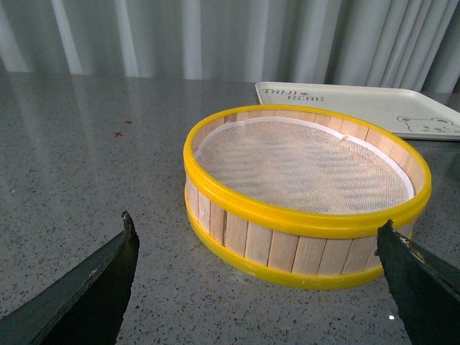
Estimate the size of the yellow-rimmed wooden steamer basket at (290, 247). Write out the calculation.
True size: about 17.1 cm
Edges: (186, 174), (415, 219)
Apparent size = sqrt((415 - 186)^2 + (219 - 174)^2) = 233 px
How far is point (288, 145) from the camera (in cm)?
34.5
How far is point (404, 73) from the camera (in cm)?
69.7
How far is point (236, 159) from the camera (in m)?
0.313
